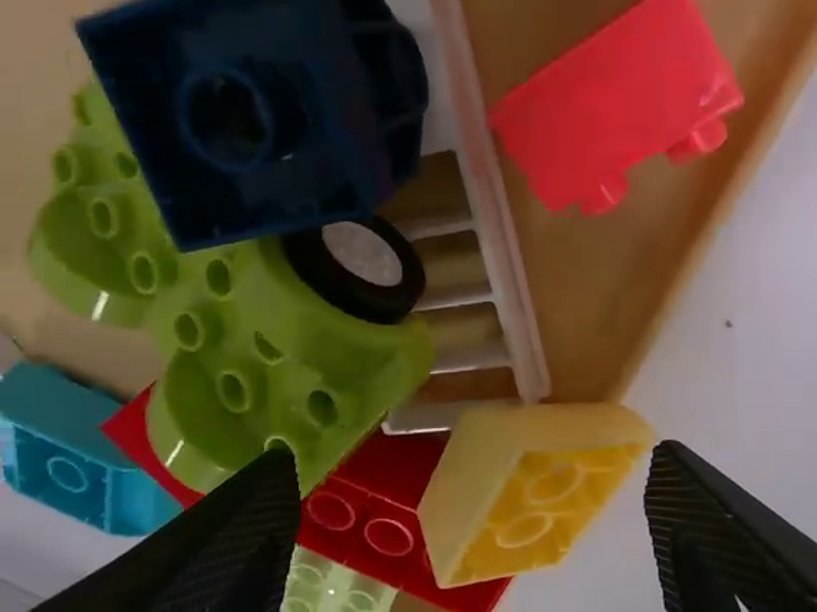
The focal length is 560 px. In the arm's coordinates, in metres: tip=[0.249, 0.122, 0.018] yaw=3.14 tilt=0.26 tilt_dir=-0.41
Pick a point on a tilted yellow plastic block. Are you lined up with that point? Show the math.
Tilted yellow plastic block: at (531, 499)
Where the gripper would land: (488, 435)
Error right in the image ~ 0.008 m
Error up in the image ~ -0.013 m
Image right, in the arm's axes = (cos(yaw), sin(yaw)) = (cos(3.14), sin(3.14)) = (-1.000, 0.002)
Image up, in the arm's axes = (-sin(yaw), cos(yaw)) = (-0.002, -1.000)
Move = error right * image right + error up * image up = 0.008 * (-1.000, 0.002) + (-0.013) * (-0.002, -1.000) = (-0.008, 0.013) m
Target = tip + move = (0.249, 0.122) + (-0.008, 0.013) = (0.241, 0.135) m
Length of the move = sqrt((-0.008)**2 + 0.013**2) = 0.015 m
Lined up (within 0.02 m)? 0.015 < 0.02, so yes
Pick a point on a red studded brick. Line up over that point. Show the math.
Red studded brick: at (389, 536)
Where the gripper would land: (488, 435)
Error right in the image ~ -0.029 m
Error up in the image ~ -0.046 m
Image right, in the arm's axes = (cos(yaw), sin(yaw)) = (cos(3.14), sin(3.14)) = (-1.000, 0.002)
Image up, in the arm's axes = (-sin(yaw), cos(yaw)) = (-0.002, -1.000)
Move = error right * image right + error up * image up = -0.029 * (-1.000, 0.002) + (-0.046) * (-0.002, -1.000) = (0.029, 0.046) m
Target = tip + move = (0.249, 0.122) + (0.029, 0.046) = (0.278, 0.168) m
Length of the move = sqrt(0.029**2 + 0.046**2) = 0.054 m
Already lined up (within 0.02 m)? 0.054 >= 0.02, so no
